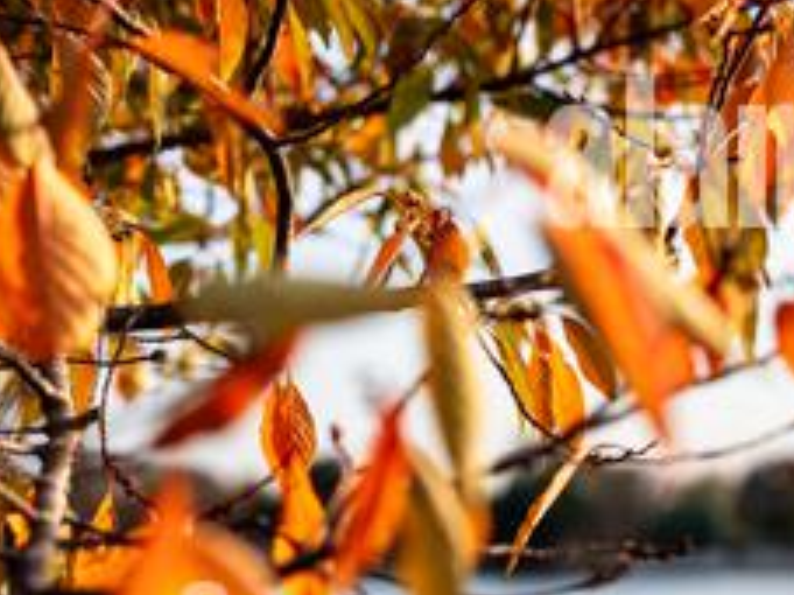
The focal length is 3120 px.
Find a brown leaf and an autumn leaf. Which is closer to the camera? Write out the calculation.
Brown leaf: at (40, 267), depth ≈ 104.0 cm
Autumn leaf: at (617, 278), depth ≈ 94.1 cm
Depths: 94.1 < 104.0
Closer: autumn leaf
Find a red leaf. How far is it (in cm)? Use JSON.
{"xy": [232, 393], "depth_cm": 97.9}
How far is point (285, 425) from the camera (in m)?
1.496
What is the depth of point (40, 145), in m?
1.052
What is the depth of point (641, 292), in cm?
94.1
